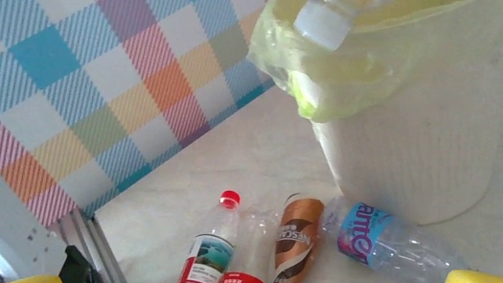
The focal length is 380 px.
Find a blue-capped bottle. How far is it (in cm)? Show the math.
Position in the image: (402, 250)
Endpoints: (383, 272), (403, 222)
Size in the image = sqrt((403 - 383)^2 + (272 - 222)^2) = 54 px
True size ≈ 6.3 cm
Depth = focal length * true size / size in the image = 380 * 6.3 / 54 = 44.3 cm
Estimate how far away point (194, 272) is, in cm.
49.2
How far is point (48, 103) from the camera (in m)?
0.706
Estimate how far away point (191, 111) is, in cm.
88.6
